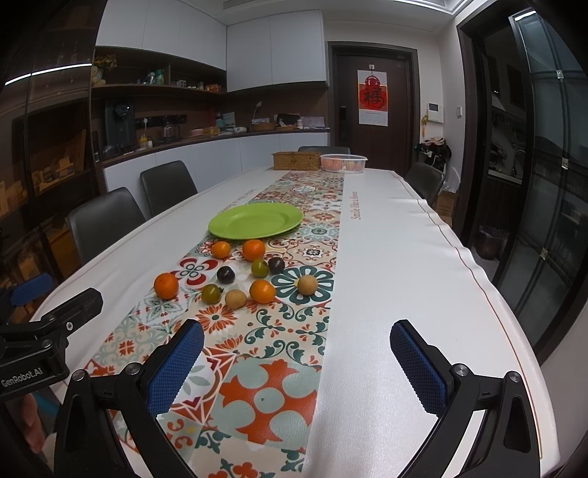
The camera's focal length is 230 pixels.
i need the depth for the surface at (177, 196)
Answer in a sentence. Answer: The surface at (177, 196) sits 119.6 centimetres from the camera.
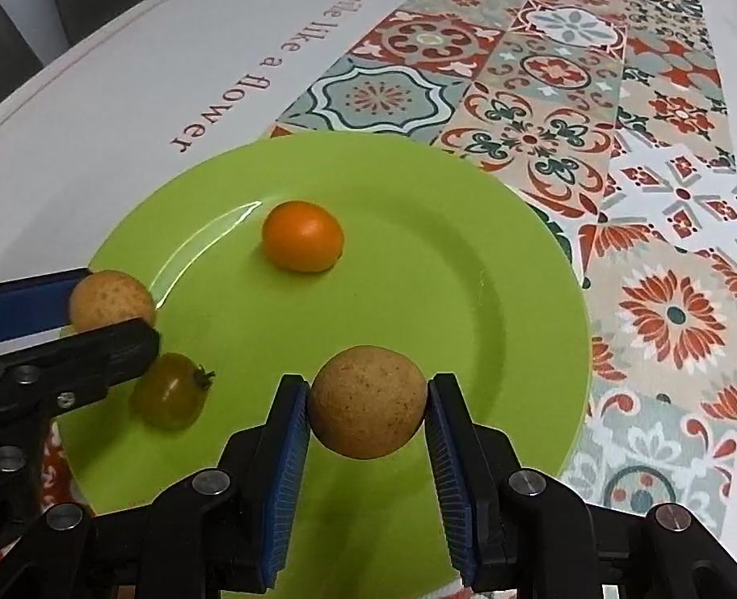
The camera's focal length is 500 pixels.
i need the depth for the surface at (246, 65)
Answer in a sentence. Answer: The surface at (246, 65) sits 33.8 centimetres from the camera.
